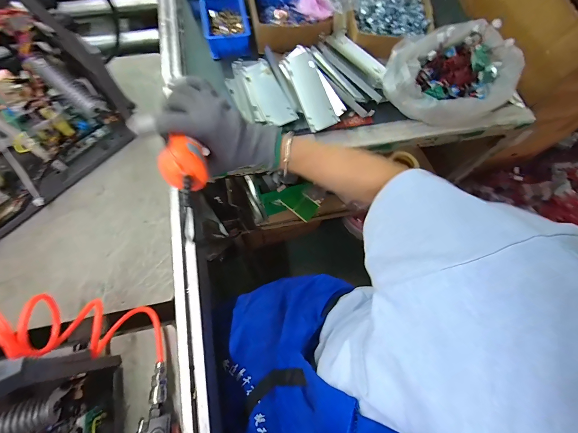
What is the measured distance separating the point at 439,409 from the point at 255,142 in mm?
313

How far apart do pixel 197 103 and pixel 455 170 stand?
0.89 meters

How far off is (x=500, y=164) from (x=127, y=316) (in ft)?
4.42

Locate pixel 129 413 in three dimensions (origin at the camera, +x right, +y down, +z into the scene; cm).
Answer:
(-24.2, 29.9, 40.4)

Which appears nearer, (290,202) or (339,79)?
(339,79)

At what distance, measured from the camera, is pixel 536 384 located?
119 mm

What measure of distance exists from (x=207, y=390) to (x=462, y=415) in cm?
40.1

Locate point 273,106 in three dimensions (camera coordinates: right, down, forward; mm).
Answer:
(-33, -229, 553)

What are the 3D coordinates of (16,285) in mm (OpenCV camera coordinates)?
(-477, 121, 465)

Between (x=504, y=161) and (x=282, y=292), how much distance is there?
1081mm

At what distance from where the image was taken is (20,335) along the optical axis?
0.34m

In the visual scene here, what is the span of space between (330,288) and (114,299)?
38.2cm

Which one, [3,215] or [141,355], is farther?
[3,215]

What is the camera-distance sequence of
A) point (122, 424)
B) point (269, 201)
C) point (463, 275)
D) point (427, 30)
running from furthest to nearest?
1. point (269, 201)
2. point (427, 30)
3. point (122, 424)
4. point (463, 275)

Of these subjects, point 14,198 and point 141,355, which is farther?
point 14,198

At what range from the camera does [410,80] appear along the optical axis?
21.38 inches

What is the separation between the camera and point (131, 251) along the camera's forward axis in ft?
1.59

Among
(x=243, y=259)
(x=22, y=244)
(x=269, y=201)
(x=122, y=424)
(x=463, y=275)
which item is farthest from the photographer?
(x=243, y=259)

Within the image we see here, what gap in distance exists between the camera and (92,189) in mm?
531

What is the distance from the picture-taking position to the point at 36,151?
1.549ft

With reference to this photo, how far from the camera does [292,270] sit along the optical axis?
1238mm

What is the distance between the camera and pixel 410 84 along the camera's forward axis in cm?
54.6

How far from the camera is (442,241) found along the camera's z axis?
0.21m
